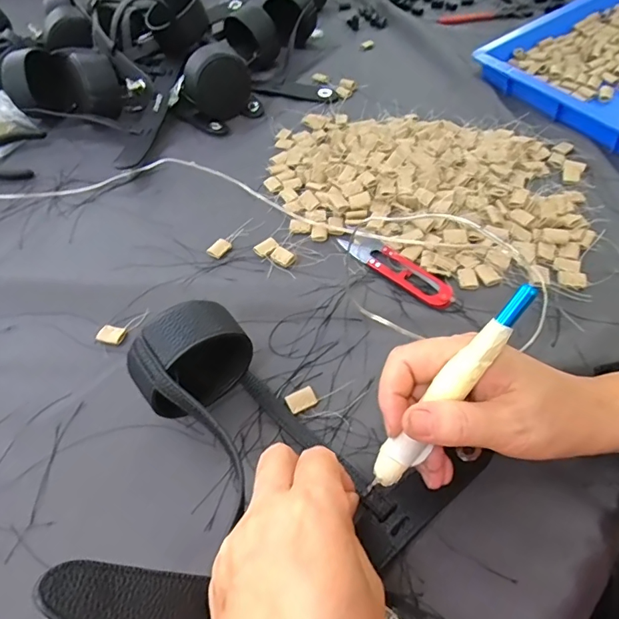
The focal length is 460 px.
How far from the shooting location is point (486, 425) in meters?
0.224

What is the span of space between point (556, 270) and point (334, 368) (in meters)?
0.204

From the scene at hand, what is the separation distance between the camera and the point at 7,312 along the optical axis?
1.284 feet

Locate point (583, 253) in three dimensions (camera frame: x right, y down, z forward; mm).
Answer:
(228, -47, 384)

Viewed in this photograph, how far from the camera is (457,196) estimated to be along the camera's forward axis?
0.416 meters

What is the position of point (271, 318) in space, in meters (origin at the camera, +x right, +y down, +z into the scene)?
(-0.030, 0.007, 0.366)

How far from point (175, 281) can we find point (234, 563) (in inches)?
9.95

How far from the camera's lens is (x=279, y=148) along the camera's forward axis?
20.34 inches

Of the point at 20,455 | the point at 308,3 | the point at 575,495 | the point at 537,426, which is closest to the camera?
the point at 537,426

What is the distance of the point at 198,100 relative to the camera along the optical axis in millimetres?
536

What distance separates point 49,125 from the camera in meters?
0.572

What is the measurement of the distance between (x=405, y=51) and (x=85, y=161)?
45.3 cm

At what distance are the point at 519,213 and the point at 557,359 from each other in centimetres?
14.7

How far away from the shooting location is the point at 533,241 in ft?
1.295

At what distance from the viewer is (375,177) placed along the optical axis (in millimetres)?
442

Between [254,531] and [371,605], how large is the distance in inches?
2.16

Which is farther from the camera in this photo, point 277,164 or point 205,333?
point 277,164

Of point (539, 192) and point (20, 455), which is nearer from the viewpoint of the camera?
point (20, 455)

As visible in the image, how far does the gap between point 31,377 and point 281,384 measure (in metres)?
0.192

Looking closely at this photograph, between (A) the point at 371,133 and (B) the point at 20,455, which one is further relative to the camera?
(A) the point at 371,133

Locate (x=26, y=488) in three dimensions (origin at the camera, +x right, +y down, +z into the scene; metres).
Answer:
(-0.185, 0.117, 0.300)

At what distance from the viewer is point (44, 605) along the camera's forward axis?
173 millimetres

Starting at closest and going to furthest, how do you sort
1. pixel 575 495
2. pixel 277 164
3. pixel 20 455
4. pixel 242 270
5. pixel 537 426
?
pixel 537 426, pixel 575 495, pixel 20 455, pixel 242 270, pixel 277 164
